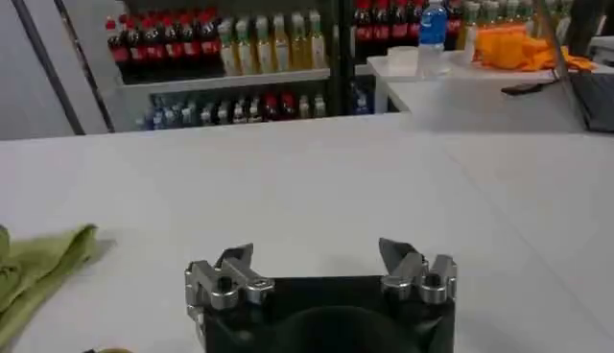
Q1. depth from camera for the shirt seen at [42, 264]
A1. 325 millimeters

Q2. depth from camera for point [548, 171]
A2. 428 millimeters

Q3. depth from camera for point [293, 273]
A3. 304 millimeters

